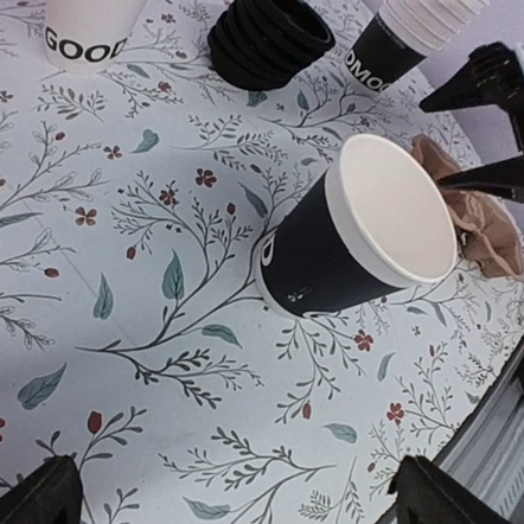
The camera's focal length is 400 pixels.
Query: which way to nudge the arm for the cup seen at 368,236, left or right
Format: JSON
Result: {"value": "right"}
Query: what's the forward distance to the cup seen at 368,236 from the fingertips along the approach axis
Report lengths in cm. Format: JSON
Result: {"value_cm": 9.9}
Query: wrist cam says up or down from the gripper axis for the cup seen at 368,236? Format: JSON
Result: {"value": "up"}
